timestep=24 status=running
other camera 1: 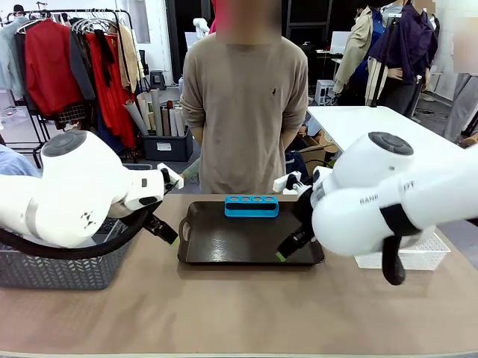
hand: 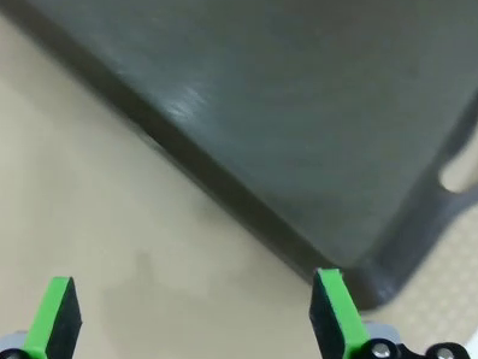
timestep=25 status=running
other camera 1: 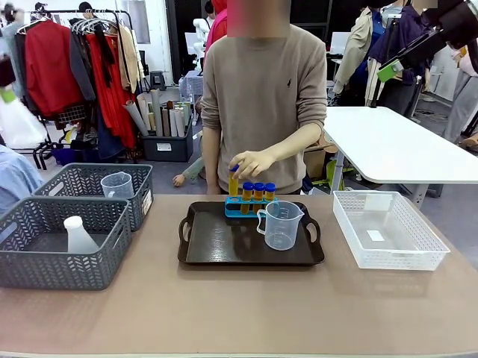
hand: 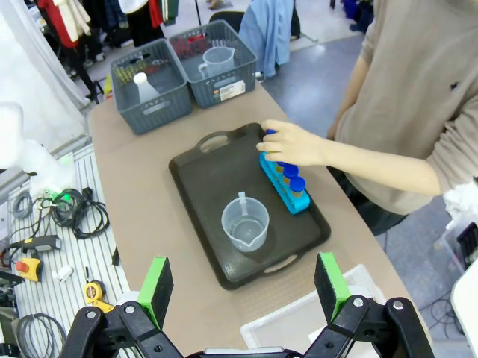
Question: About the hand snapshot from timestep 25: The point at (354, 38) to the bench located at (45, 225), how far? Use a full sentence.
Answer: Measured in 3D, the distance from the point at (354, 38) to the bench located at (45, 225) is 3006 millimeters.

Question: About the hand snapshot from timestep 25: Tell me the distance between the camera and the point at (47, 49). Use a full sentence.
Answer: Looking through the camera, the point at (47, 49) is about 1526 millimeters away.

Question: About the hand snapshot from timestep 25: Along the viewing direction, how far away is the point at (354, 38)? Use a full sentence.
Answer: From the lens, the point at (354, 38) is about 2394 millimeters away.

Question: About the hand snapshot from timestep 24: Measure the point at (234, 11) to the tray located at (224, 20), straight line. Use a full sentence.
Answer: A straight line from the point at (234, 11) to the tray located at (224, 20) would be 8 millimeters long.

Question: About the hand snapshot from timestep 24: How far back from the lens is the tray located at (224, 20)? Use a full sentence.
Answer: The estimated depth of the tray located at (224, 20) from the camera is 256 millimeters.

